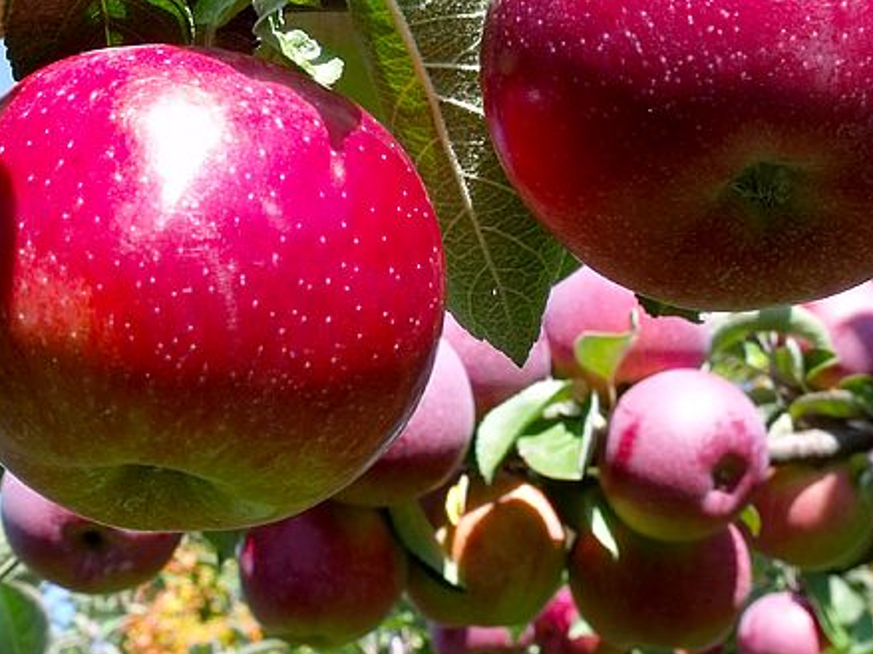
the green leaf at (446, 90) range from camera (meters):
0.432
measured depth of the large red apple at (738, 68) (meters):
0.373
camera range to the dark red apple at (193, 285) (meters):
0.375
